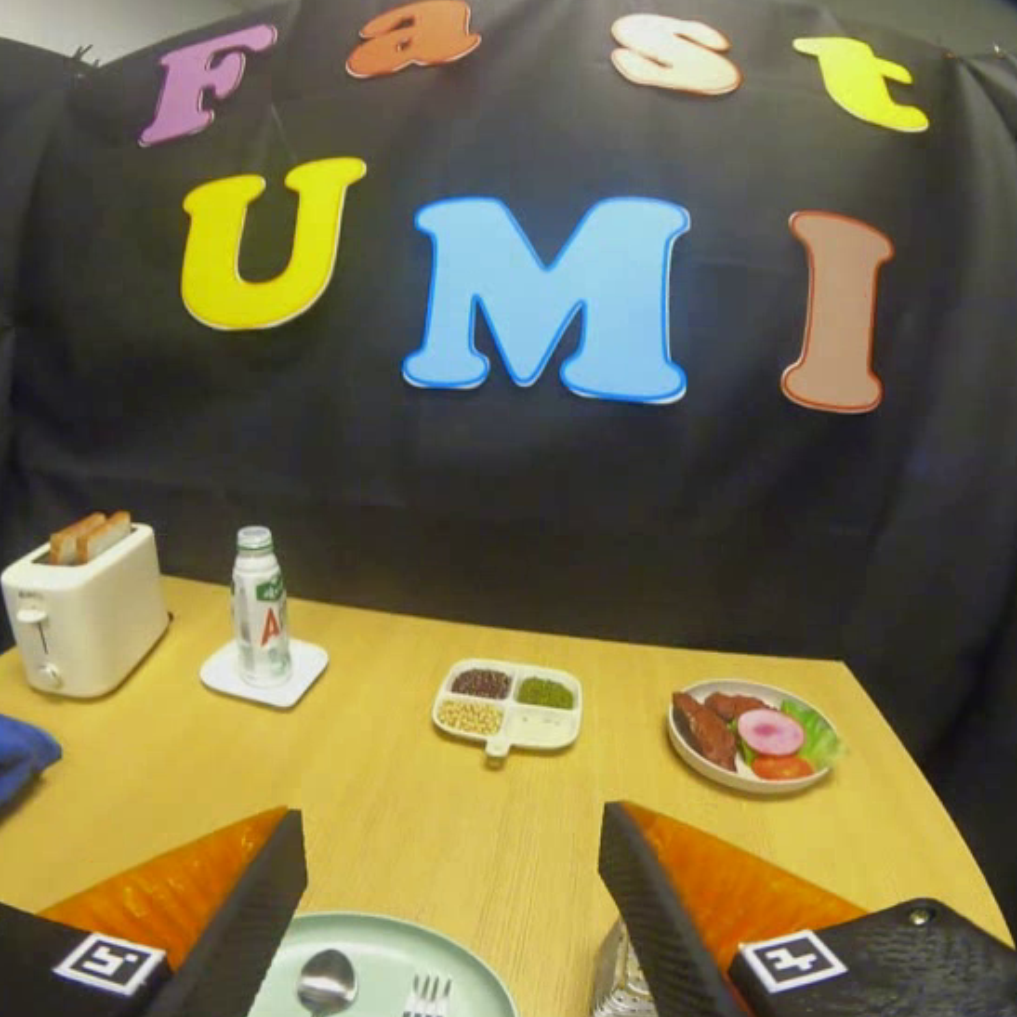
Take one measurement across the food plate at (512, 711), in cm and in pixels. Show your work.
True size ≈ 14.9 cm
Opposite edges: (434, 702), (578, 722)
Apparent size = √((578 − 434)² + (722 − 702)²) = 145 px
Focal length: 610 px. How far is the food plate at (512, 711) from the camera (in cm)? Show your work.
Distance = focal length × true size ÷ apparent size = 610 × 14.9 ÷ 145 = 62.7 cm
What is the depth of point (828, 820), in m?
0.433
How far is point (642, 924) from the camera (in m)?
0.100
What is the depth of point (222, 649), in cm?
70.4
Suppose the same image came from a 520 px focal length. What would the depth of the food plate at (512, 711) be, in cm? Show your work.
Distance = focal length × true size ÷ apparent size = 520 × 14.9 ÷ 145 = 53.4 cm
